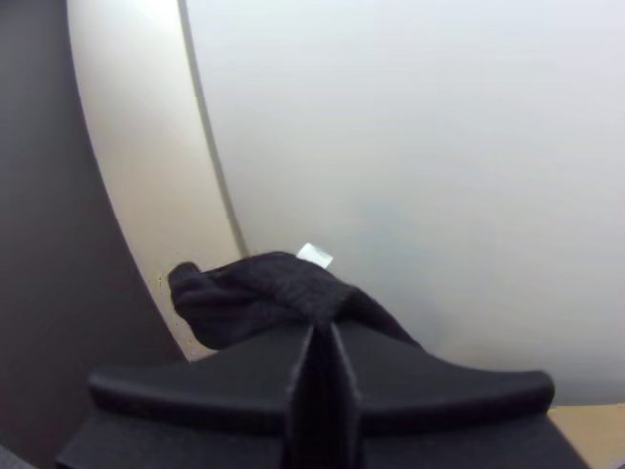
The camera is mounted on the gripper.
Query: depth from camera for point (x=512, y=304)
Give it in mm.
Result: 531 mm
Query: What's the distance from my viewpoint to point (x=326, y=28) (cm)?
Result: 46.2 cm
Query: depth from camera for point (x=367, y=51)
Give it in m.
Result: 0.455 m
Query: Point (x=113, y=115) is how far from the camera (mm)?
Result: 807 mm
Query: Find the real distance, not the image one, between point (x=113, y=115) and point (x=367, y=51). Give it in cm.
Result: 77.0 cm
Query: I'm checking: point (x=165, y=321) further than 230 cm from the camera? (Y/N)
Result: N
